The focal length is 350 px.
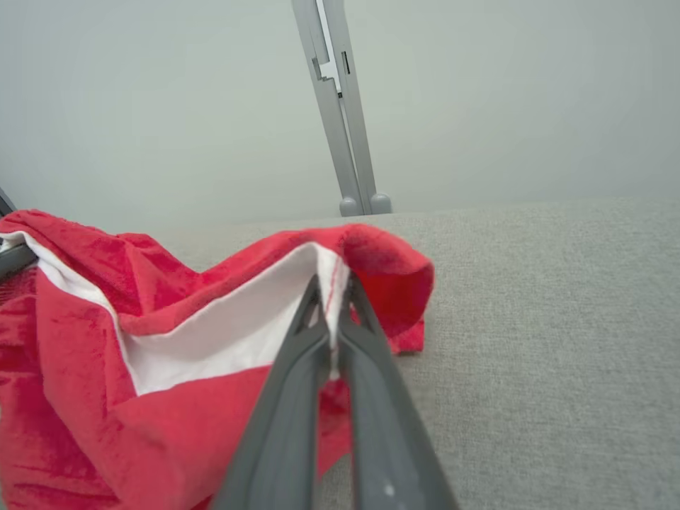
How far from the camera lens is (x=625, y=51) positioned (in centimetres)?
49.4

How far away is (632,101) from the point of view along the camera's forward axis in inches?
20.85

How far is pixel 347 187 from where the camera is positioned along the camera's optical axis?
71.9cm

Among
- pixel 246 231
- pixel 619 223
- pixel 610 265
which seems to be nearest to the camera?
pixel 610 265

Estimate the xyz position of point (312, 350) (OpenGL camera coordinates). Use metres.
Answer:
(-0.006, -0.021, -0.076)

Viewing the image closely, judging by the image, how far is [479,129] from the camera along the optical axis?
599 mm

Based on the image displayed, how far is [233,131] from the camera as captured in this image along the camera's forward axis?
2.271 feet

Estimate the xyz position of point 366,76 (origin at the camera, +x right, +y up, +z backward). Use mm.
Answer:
(44, 298, -586)

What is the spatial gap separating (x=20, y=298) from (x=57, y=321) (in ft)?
0.109

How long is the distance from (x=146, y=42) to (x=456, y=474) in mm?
791

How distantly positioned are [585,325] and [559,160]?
492mm

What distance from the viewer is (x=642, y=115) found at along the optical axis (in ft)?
1.760

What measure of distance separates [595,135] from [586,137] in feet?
0.043

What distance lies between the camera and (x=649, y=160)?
57.2 centimetres

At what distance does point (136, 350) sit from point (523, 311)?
0.229 meters

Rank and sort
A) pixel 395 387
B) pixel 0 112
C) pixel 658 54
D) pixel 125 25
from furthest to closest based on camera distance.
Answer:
pixel 0 112 → pixel 125 25 → pixel 658 54 → pixel 395 387

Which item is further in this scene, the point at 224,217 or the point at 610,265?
the point at 224,217

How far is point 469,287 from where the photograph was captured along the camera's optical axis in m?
0.257

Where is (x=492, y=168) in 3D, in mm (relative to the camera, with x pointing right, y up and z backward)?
(270, 153, -634)

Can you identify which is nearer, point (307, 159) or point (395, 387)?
point (395, 387)

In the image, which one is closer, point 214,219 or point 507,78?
point 507,78

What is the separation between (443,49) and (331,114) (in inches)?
8.16

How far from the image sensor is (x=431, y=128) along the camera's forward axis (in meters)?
0.614
